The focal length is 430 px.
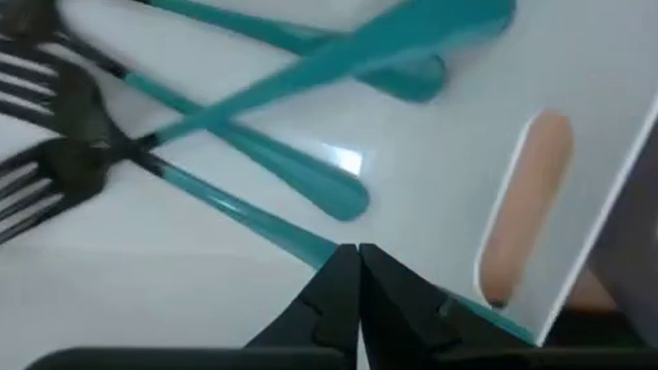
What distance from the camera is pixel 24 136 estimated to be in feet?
0.493

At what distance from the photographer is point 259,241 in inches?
7.18

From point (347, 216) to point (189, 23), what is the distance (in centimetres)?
9.4

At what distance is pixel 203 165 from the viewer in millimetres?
165

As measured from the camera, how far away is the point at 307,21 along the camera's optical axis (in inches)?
5.74

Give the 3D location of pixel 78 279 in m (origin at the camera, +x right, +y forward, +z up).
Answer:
(-0.101, 0.169, -0.038)

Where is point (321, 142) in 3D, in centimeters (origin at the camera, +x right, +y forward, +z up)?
(-0.3, 16.9, 1.6)

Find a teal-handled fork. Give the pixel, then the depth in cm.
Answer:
(285, 232), 18.0 cm

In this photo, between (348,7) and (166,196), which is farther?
(166,196)

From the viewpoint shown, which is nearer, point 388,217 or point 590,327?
point 388,217

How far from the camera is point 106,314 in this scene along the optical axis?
16.3 cm

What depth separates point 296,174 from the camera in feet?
0.549

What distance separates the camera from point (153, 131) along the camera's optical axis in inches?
6.19

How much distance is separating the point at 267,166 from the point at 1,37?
0.098m

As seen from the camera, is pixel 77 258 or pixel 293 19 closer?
pixel 293 19

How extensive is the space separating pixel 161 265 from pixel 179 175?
42mm

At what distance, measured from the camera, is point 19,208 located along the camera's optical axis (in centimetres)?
15.7

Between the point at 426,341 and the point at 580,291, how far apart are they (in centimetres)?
19.1

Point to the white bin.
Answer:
(629, 119)
